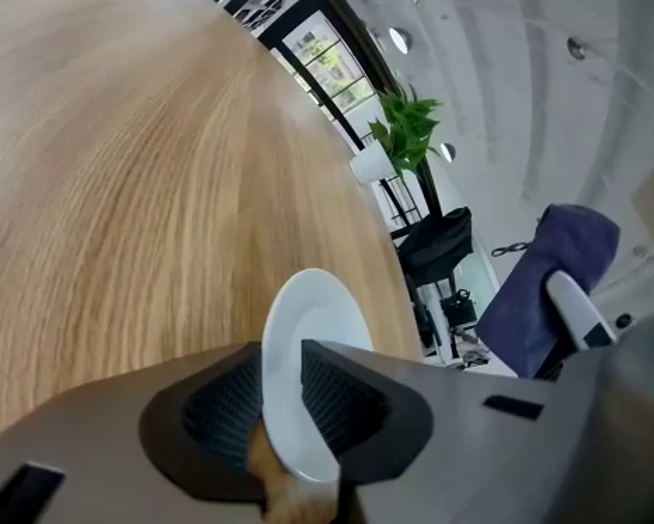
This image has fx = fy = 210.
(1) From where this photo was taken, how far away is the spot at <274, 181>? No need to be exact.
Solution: 0.17 meters
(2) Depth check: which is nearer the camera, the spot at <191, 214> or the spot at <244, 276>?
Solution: The spot at <191, 214>
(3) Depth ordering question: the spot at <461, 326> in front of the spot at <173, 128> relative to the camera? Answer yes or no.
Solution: No
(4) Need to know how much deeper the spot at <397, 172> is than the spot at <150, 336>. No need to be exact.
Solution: 0.46 meters
